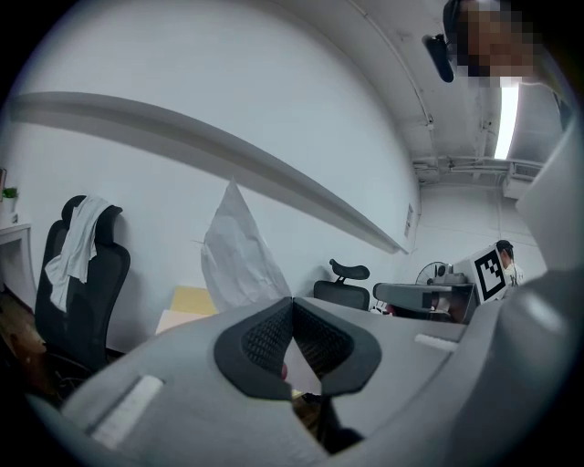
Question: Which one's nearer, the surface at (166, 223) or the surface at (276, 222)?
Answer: Going with the surface at (166, 223).

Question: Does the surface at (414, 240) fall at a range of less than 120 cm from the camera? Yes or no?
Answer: No

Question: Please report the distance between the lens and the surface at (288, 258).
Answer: The camera is 95 cm from the surface at (288, 258).

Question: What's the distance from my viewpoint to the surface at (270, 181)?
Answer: Roughly 81 cm from the viewpoint.

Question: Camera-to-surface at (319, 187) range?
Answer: The depth is 86 cm.

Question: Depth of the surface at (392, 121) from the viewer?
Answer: It's roughly 149 cm from the lens.

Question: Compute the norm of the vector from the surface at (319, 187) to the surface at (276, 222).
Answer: It comes to 36 cm.

